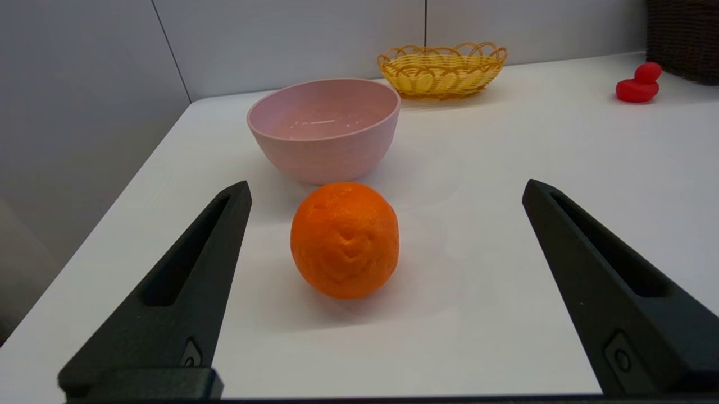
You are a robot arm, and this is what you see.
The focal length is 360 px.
What's the range from the camera to the orange seen at (345, 232)?
219 mm

100 mm wide hole, the orange seen at (345, 232) pass or not
yes

